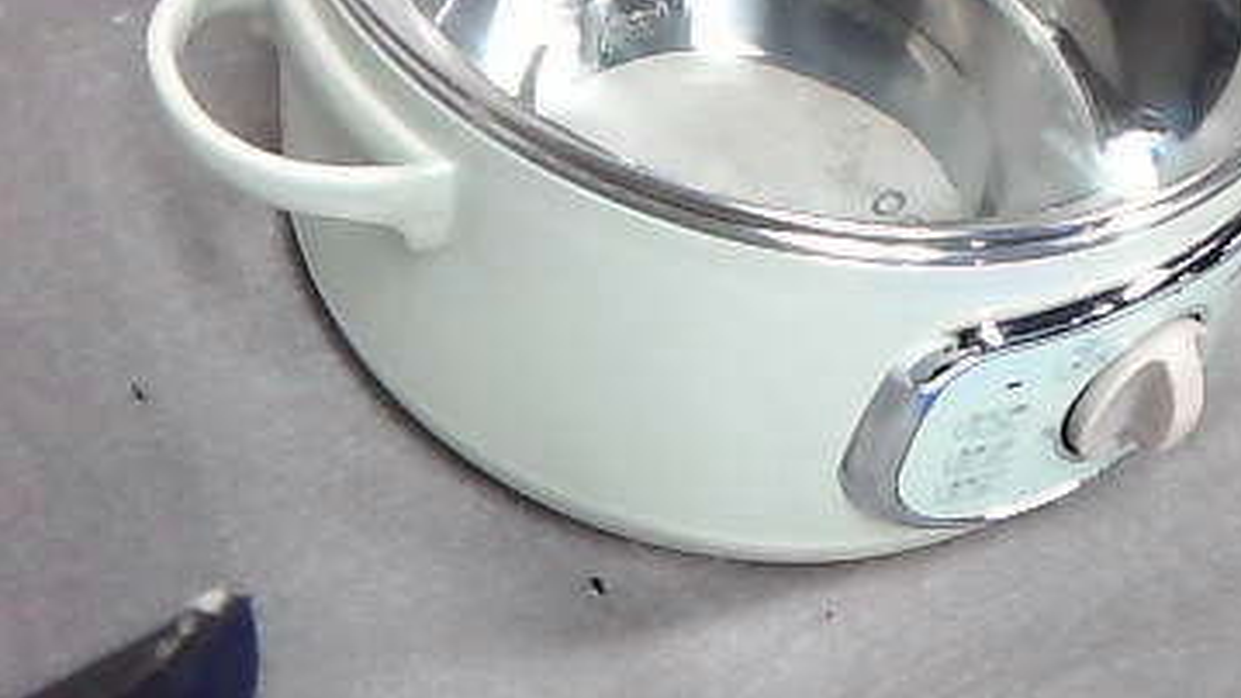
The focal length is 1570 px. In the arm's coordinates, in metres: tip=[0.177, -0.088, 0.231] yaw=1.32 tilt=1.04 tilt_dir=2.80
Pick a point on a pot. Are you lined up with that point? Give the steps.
Pot: pixel (765, 81)
Going straight down, the gripper lands: below the image
Error right in the image ≈ 0.024 m
Error up in the image ≈ 0.295 m
Image right, in the arm's axes = (cos(yaw), sin(yaw)) = (cos(1.32), sin(1.32)) = (0.248, 0.969)
Image up, in the arm's axes = (-sin(yaw), cos(yaw)) = (-0.969, 0.248)
Move = error right × image right + error up × image up = 0.024 × (0.248, 0.969) + 0.295 × (-0.969, 0.248) = (-0.280, 0.096) m
Goal = tip + move = (0.177, -0.088) + (-0.280, 0.096) = (-0.103, 0.008) m
Length of the move = √((-0.280)² + 0.096²) = 0.296 m
Lined up (within 0.02 m)? 0.296 ≥ 0.02, so no
